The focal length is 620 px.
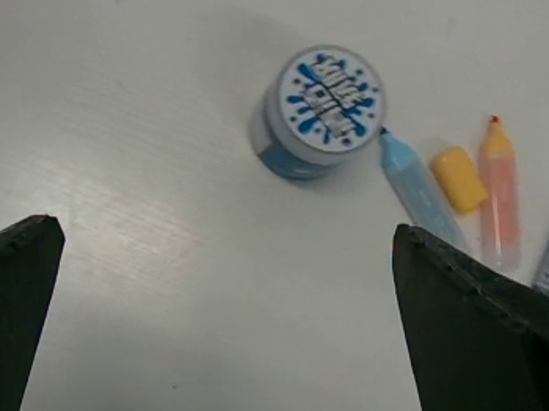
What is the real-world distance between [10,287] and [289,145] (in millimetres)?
226

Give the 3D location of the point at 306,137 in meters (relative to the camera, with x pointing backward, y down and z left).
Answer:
(-0.327, -0.036, -0.017)

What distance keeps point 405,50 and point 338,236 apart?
13.9cm

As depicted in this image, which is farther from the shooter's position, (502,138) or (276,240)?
(502,138)

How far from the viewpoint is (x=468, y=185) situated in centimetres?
40.2

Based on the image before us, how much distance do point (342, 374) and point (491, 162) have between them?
17.0cm

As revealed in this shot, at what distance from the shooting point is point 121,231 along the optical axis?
0.36 metres

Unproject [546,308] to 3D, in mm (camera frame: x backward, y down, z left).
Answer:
(-94, 15, -40)

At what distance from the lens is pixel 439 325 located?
0.12 m

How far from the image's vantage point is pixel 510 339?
3.35 inches

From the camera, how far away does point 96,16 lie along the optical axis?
0.38m

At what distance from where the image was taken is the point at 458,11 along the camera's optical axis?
0.44 meters

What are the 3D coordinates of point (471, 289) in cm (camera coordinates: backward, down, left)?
(-10.2, 1.3, -3.2)

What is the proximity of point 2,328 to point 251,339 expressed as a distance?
26.5 cm

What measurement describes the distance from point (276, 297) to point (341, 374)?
61 millimetres

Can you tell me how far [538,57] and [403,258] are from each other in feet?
1.21

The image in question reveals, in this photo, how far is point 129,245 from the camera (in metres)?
0.36

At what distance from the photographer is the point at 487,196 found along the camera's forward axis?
40.6 centimetres

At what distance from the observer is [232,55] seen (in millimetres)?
395

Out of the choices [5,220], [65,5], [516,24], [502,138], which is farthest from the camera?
[516,24]

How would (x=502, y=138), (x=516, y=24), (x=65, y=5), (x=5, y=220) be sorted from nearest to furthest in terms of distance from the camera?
(x=5, y=220) < (x=65, y=5) < (x=502, y=138) < (x=516, y=24)

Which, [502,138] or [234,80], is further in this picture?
[502,138]

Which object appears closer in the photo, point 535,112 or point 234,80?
point 234,80
